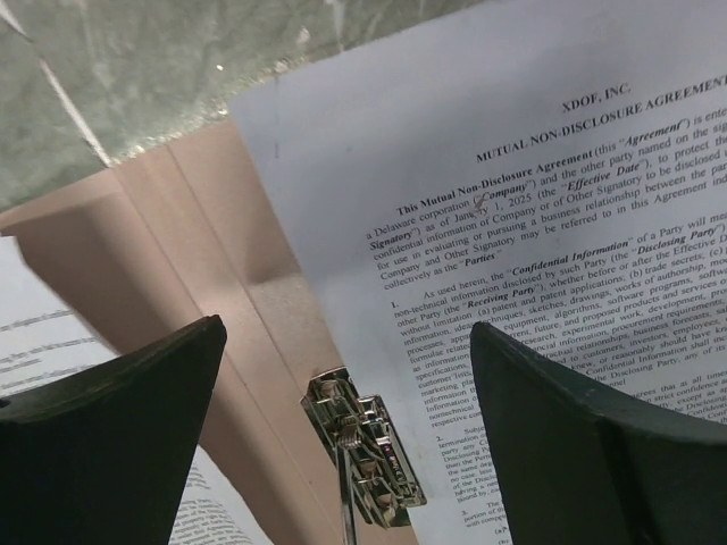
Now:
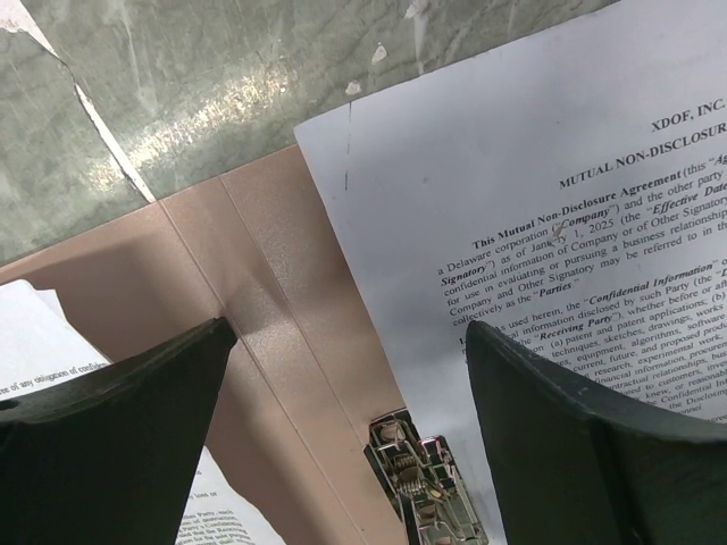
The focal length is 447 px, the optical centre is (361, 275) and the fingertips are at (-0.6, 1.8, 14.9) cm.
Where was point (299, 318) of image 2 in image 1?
[246, 284]
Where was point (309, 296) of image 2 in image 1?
[254, 264]
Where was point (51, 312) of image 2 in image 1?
[21, 264]
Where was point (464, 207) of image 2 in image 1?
[387, 176]
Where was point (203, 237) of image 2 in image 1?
[154, 201]
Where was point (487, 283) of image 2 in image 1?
[414, 249]
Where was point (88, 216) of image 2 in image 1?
[55, 178]
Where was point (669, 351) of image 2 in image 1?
[591, 324]
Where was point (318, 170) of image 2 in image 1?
[251, 142]
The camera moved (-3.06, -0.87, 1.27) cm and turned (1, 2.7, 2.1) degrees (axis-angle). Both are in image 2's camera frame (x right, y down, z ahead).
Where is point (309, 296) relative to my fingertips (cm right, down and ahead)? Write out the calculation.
Match in image 1: (254, 264)
Lens distortion: small
Without the rotation = (254, 264) rotated by (-1, -2.7, -2.1) degrees = (231, 276)
Disparity in x = 231 - 309 = -78 px
Pixels from centre = 231 - 361 = -130 px
Depth = (focal length · move right - pixels from centre · move ahead) / disparity = (447 · (-3.06) - (-130) · 1.27) / (-78) = (-1367.82 - (-165.1)) / (-78) = -1202.72 / (-78) = 15.4 cm
Right of the camera = (x - centre x) · depth / focal length = (309 - 361) · 15.4 / 447 = -1.8 cm
Down from the camera = (y - centre y) · depth / focal length = (296 - 275) · 15.4 / 447 = 0.7 cm
Offset = (right, down, depth) - fingertips = (-1.8, 0.7, 15.4) - (-0.6, 1.8, 14.9) = (-1.2, -1.1, 0.5) cm
Is that point where the fingertips would close? maybe
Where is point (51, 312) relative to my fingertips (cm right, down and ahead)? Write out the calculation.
Match in image 1: (21, 264)
Lens distortion: small
Without the rotation = (21, 264) rotated by (-1, -2.7, -2.1) degrees = (-14, 285)
Disparity in x = -14 - 51 = -65 px
Pixels from centre = -14 - 361 = -375 px
Depth = (focal length · move right - pixels from centre · move ahead) / disparity = (447 · (-3.06) - (-375) · 1.27) / (-65) = (-1367.82 - (-476.25)) / (-65) = -891.57 / (-65) = 13.7 cm
Right of the camera = (x - centre x) · depth / focal length = (51 - 361) · 13.7 / 447 = -9.5 cm
Down from the camera = (y - centre y) · depth / focal length = (312 - 275) · 13.7 / 447 = 1.1 cm
Offset = (right, down, depth) - fingertips = (-9.5, 1.1, 13.7) - (-0.6, 1.8, 14.9) = (-8.9, -0.7, -1.2) cm
Is that point where the fingertips would close? no
